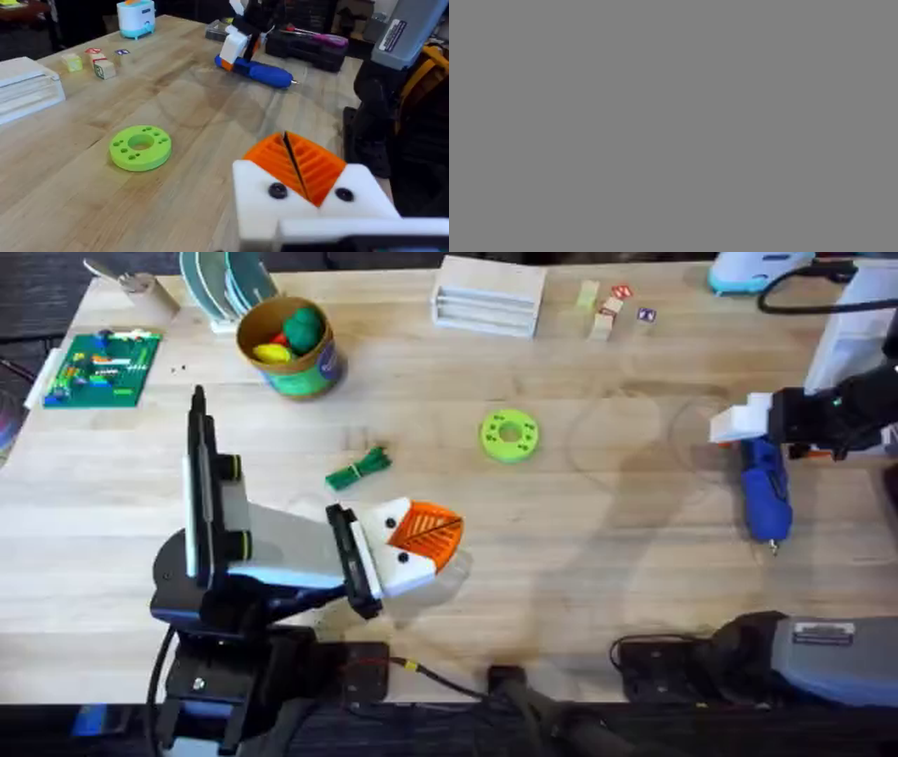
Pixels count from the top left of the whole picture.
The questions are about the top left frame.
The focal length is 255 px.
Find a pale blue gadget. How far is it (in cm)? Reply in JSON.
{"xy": [137, 17], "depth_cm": 73.7}
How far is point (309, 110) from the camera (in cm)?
55.6
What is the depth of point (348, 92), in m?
0.65
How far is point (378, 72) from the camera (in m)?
0.40
